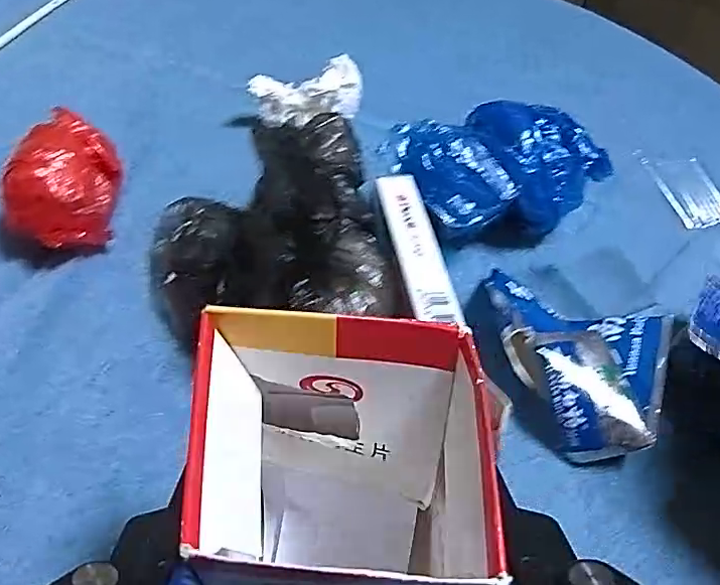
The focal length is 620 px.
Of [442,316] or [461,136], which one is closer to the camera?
[442,316]

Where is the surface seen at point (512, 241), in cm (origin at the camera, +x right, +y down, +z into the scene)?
(7.9, -2.7, 31.3)

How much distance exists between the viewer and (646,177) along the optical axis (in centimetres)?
38.6

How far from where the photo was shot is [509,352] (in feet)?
0.808

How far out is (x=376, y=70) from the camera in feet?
1.414

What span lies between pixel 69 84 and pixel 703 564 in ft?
1.487

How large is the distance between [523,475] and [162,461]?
0.132 m

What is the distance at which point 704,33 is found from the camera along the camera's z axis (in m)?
2.038

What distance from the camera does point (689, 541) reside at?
0.671 ft

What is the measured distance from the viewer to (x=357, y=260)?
227 mm

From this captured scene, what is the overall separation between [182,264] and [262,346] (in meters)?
0.139

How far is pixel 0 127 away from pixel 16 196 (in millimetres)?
137

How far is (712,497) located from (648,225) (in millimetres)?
180

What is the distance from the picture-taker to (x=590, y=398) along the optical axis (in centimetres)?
22.0

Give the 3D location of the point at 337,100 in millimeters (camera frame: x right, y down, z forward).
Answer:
(-12, -105, 327)

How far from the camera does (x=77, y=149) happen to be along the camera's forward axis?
25.7 centimetres

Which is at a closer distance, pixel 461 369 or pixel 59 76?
pixel 461 369

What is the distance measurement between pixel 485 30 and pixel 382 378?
499 mm

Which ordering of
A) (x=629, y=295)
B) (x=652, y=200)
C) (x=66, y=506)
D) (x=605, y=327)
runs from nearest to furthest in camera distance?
1. (x=66, y=506)
2. (x=605, y=327)
3. (x=629, y=295)
4. (x=652, y=200)

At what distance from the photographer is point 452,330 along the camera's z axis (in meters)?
0.115

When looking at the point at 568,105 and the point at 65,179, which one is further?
the point at 568,105

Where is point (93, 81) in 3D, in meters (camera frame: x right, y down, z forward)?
(-0.182, -0.147, 0.381)

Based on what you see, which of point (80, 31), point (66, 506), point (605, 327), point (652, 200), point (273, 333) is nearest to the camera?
point (273, 333)
